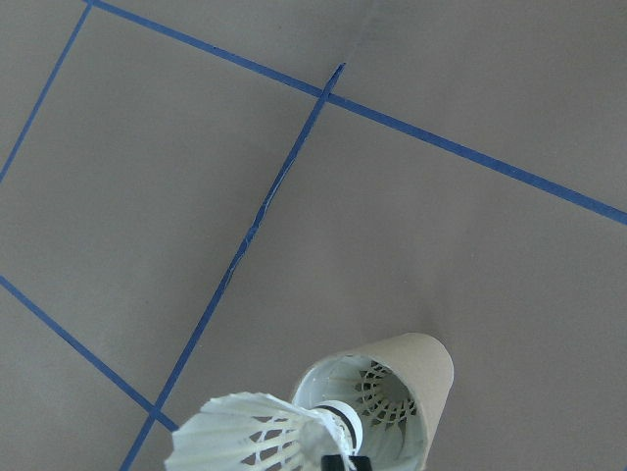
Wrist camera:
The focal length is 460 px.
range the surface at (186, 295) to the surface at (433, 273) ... 27.0cm
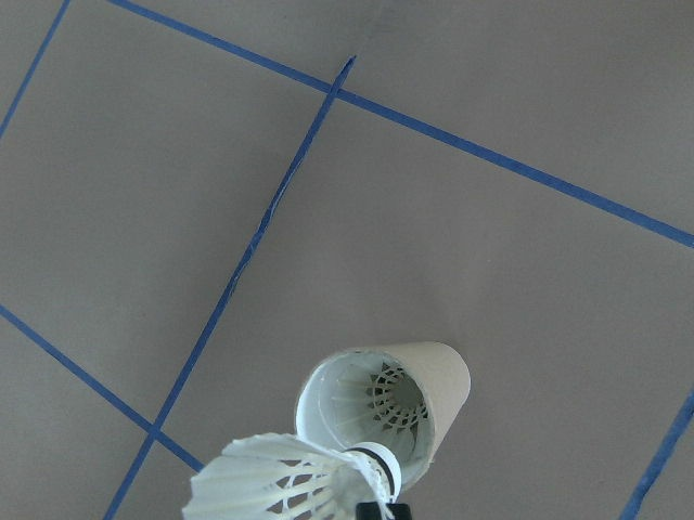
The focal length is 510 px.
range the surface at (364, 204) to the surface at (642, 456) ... 31.0cm
